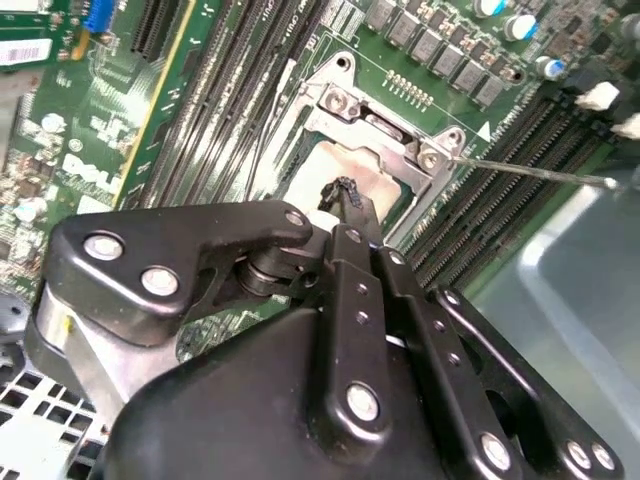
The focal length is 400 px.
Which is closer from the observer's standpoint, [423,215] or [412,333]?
[412,333]

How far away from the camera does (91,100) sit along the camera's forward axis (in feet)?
0.54

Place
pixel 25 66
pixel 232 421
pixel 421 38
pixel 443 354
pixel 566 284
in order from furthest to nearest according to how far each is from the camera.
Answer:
pixel 566 284
pixel 421 38
pixel 25 66
pixel 443 354
pixel 232 421

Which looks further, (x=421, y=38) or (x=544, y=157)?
(x=544, y=157)

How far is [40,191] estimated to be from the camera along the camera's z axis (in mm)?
184

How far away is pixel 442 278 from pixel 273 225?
0.401ft

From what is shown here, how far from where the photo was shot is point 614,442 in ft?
0.40

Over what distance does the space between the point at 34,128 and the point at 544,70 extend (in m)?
0.21

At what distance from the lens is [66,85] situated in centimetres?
16.1

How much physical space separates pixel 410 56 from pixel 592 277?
0.12m

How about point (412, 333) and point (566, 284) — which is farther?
point (566, 284)

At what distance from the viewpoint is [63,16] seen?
0.418ft

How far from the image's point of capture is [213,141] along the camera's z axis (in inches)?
6.64

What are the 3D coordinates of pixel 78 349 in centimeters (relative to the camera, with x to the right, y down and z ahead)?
(-4.4, 2.0, 7.1)

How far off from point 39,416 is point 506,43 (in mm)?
313

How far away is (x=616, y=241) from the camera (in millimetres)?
158

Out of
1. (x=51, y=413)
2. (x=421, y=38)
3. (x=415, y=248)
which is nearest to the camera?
(x=421, y=38)

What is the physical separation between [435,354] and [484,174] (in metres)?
0.12

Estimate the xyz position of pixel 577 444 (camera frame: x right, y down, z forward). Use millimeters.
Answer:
(57, 45, 86)

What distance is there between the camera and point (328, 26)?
5.89 inches

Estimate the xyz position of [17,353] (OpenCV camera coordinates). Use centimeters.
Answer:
(-16.8, 6.5, 21.8)

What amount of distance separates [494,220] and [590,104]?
0.200 feet

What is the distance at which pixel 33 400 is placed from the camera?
24.0 cm
